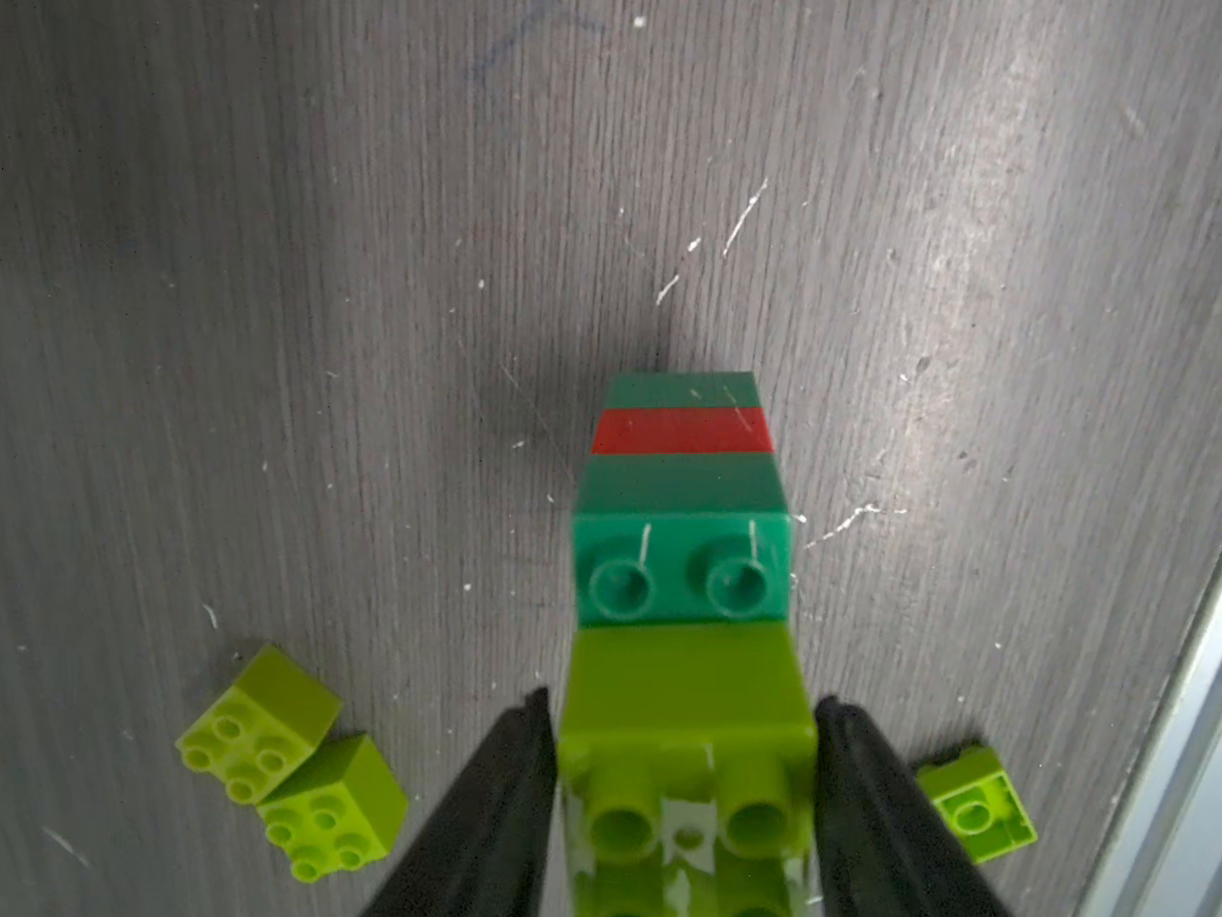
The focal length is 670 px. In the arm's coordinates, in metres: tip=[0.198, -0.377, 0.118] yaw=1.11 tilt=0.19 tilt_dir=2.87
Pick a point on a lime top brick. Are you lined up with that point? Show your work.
Lime top brick: at (679, 788)
Spot straight below the gripper: (671, 749)
Gap right in the image ~ 0.001 m
Gap up in the image ~ 0.006 m (as if seen from straight overhead; perspective puts the point's pixel below the landing spot)
Image right, in the arm's axes = (cos(yaw), sin(yaw)) = (cos(1.11), sin(1.11)) = (0.445, 0.896)
Image up, in the arm's axes = (-sin(yaw), cos(yaw)) = (-0.896, 0.445)
Move = gap right * image right + gap up * image up = 0.001 * (0.445, 0.896) + 0.006 * (-0.896, 0.445) = (-0.005, 0.004) m
Target = tip + move = (0.198, -0.377) + (-0.005, 0.004) = (0.193, -0.373) m
Length of the move = sqrt((-0.005)**2 + 0.004**2) = 0.006 m
Lined up (within 0.02 m)? 0.006 < 0.02, so yes
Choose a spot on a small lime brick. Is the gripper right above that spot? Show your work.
Small lime brick: at (974, 803)
Spot straight below the gripper: (671, 749)
Gap right in the image ~ 0.096 m
Gap up in the image ~ -0.114 m
Image right, in the arm's axes = (cos(yaw), sin(yaw)) = (cos(1.11), sin(1.11)) = (0.445, 0.896)
Image up, in the arm's axes = (-sin(yaw), cos(yaw)) = (-0.896, 0.445)
Move = gap right * image right + gap up * image up = 0.096 * (0.445, 0.896) + (-0.114) * (-0.896, 0.445) = (0.145, 0.035) m
Target = tip + move = (0.198, -0.377) + (0.145, 0.035) = (0.343, -0.342) m
Length of the move = sqrt(0.145**2 + 0.035**2) = 0.149 m
Lined up (within 0.02 m)? 0.149 >= 0.02, so no
